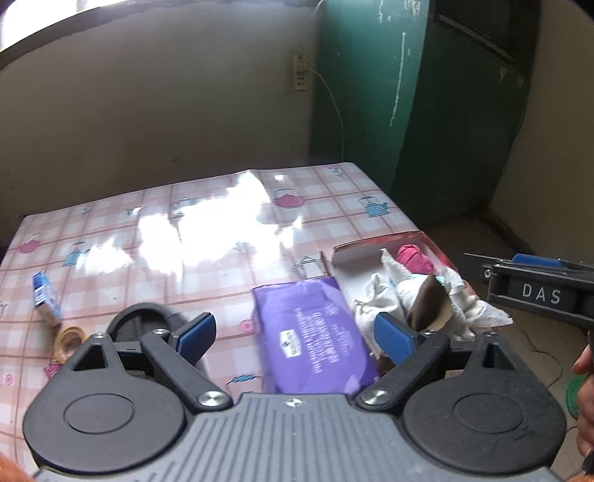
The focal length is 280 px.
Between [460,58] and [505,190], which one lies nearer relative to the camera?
[460,58]

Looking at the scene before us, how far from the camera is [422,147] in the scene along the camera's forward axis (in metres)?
0.769

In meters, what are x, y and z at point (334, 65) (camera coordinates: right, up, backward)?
(0.153, 0.741, -0.900)

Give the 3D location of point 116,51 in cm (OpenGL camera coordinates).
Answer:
(-66.0, 74.3, -64.3)

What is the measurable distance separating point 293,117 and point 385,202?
81.3cm

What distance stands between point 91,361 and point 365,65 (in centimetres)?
101.0

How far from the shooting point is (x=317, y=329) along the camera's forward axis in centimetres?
25.9

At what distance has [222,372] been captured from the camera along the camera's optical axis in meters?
0.293

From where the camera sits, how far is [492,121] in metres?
0.794

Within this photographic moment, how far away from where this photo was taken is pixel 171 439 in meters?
0.043

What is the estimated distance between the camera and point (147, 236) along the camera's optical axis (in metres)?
0.446

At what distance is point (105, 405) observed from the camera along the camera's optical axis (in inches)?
1.87

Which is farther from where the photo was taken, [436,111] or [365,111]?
[365,111]

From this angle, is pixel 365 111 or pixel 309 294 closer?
pixel 309 294

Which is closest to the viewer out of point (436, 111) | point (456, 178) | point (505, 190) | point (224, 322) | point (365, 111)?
point (224, 322)

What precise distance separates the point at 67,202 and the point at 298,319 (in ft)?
4.096

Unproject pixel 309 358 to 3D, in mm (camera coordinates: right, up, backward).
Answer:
(12, -95, -236)

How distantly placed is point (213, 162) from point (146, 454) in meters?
1.256

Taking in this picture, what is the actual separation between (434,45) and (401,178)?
452mm

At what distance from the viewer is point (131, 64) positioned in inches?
28.06

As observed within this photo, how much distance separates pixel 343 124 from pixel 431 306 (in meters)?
0.919

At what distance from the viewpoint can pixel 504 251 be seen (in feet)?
3.775

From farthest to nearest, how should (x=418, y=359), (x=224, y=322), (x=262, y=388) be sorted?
(x=224, y=322) → (x=262, y=388) → (x=418, y=359)
